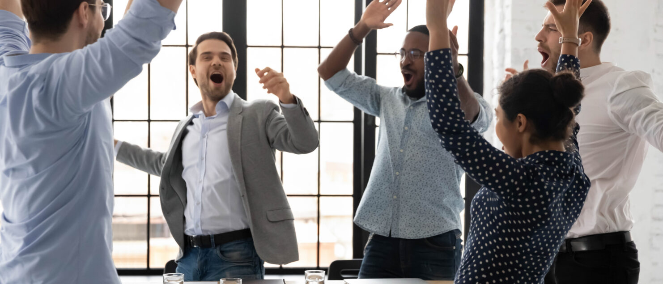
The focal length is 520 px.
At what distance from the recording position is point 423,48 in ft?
7.88

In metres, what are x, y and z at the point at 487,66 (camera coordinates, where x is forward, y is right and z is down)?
(3.44, 1.02, -0.49)

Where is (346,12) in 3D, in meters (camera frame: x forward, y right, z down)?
(3.47, 0.10, -0.86)

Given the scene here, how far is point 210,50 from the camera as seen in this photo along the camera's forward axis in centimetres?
252

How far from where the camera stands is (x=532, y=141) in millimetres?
1396

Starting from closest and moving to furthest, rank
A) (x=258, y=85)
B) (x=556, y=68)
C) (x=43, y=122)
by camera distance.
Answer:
(x=43, y=122) → (x=556, y=68) → (x=258, y=85)

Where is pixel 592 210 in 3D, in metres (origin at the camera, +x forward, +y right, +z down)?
(1.84, 0.91, 0.24)

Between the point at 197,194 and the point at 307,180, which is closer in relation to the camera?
the point at 197,194

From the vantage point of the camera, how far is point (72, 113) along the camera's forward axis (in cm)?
109

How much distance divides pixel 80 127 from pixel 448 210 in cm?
160

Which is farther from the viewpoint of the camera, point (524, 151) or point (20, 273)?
point (524, 151)

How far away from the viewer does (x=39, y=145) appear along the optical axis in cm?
115

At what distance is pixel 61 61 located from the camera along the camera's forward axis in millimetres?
1076

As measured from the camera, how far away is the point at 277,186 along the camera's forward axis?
232cm

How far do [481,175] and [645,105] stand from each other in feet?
2.54

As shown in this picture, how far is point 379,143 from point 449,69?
3.82 feet

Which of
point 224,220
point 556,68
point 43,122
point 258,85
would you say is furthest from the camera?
point 258,85

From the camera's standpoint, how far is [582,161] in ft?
6.06

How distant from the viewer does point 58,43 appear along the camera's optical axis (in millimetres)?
1218

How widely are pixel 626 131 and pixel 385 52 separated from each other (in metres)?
1.88

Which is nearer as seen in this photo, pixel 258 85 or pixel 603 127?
pixel 603 127

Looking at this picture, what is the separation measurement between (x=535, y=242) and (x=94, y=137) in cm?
112

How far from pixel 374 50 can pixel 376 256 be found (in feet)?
5.18
